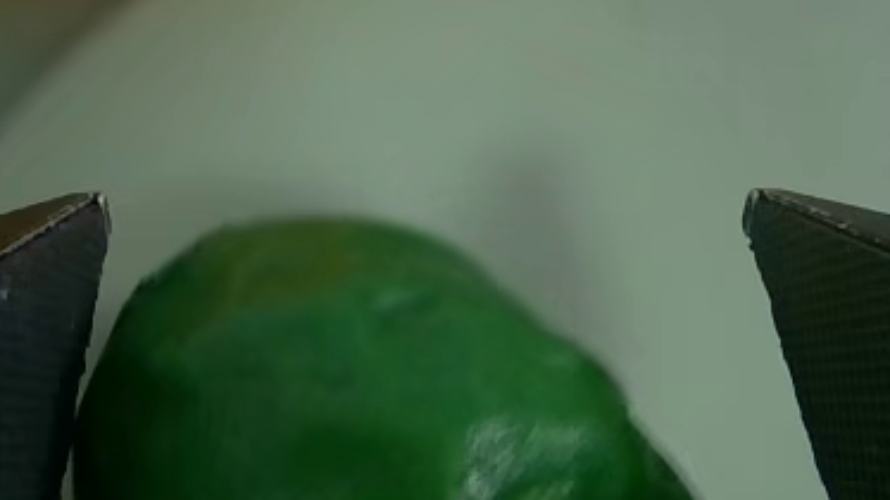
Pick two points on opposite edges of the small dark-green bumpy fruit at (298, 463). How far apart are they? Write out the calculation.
Actual size ≈ 5.4 cm
Endpoints: (74, 463), (667, 463)
Apparent size = 667 − 74 = 593 px
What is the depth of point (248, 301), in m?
0.084
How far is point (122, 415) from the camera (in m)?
0.082
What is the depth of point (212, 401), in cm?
7.8
